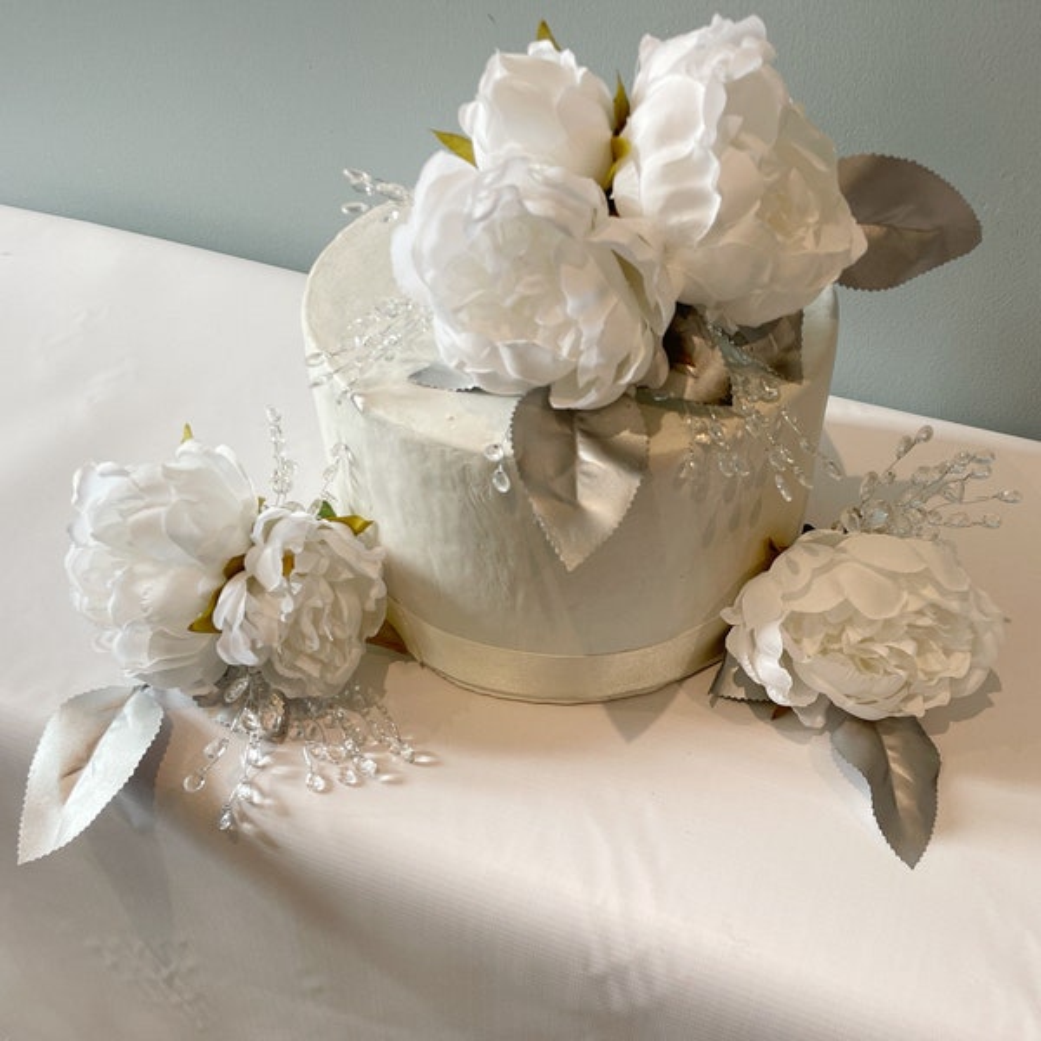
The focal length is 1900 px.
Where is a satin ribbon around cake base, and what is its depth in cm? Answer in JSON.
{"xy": [557, 668], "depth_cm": 77.9}
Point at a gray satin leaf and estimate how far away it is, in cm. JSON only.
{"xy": [578, 469], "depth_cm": 69.7}
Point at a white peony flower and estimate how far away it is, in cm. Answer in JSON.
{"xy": [734, 176], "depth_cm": 65.5}
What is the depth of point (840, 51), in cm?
85.6
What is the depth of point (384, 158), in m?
1.000
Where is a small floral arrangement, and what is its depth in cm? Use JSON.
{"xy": [644, 245], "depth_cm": 65.7}
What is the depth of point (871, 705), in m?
0.755
